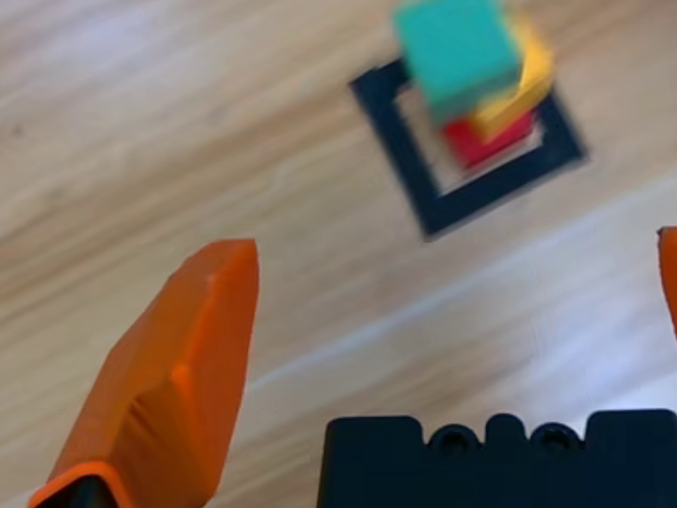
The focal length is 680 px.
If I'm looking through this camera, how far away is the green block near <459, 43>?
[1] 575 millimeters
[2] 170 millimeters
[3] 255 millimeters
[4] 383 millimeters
3
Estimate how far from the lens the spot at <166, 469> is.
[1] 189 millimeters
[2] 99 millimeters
2
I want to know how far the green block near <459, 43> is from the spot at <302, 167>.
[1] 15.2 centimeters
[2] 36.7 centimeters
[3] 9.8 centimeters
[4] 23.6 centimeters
1
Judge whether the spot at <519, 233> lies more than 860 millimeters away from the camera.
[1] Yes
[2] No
2
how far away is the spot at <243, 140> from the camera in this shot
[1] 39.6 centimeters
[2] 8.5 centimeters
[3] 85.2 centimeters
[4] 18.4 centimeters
1
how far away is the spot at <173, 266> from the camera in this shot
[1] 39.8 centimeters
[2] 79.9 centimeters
1
